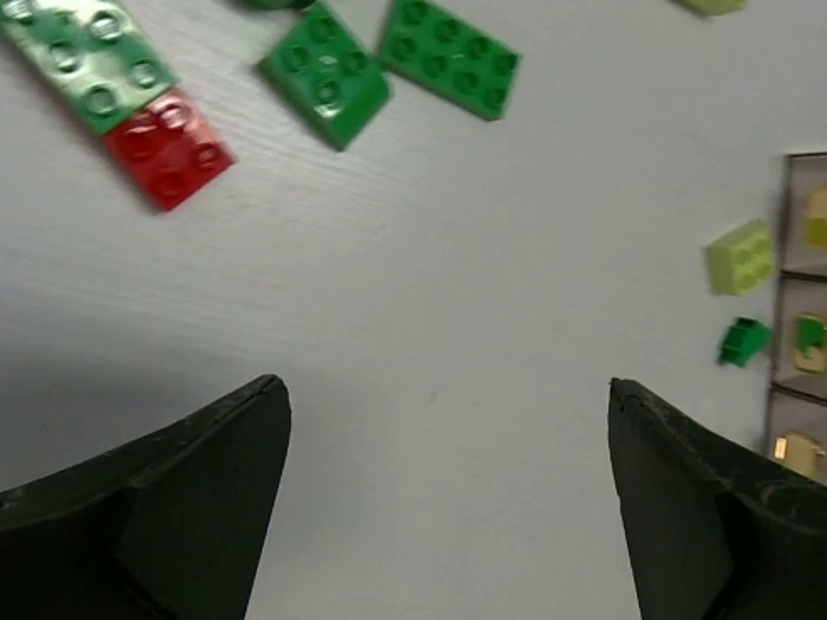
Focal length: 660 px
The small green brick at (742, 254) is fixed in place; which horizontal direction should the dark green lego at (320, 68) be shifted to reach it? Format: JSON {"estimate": "right"}
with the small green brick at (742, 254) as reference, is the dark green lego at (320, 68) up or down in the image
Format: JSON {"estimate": "up"}
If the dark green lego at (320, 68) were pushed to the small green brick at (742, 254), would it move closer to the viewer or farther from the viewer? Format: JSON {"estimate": "farther"}
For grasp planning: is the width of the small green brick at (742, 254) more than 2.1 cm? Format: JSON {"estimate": true}
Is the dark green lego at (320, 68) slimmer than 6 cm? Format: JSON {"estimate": true}
